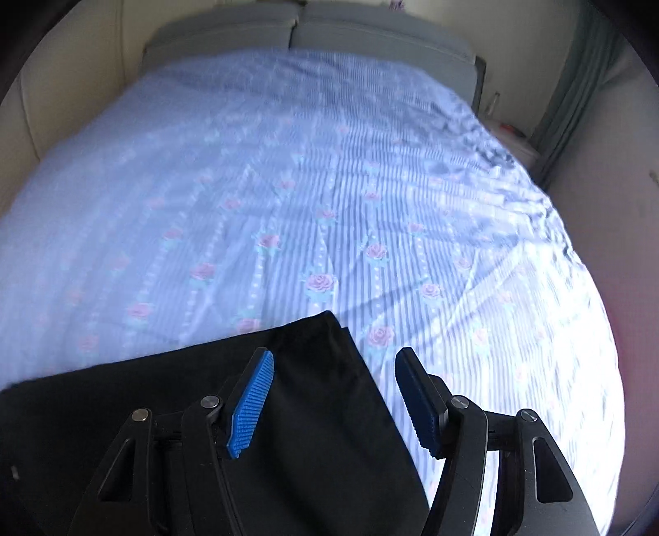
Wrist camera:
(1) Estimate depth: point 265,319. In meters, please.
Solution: Approx. 0.193 m
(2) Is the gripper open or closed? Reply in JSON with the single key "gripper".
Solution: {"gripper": "open"}
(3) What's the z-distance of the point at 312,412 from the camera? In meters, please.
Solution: Approx. 0.153 m
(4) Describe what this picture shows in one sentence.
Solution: A black gripper with two fingers is held over a bed covered with a light blue striped, floral sheet, with a piece of black fabric lying at the near end and a grey headboard at the far end.
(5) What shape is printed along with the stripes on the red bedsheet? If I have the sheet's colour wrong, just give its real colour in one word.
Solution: Blue
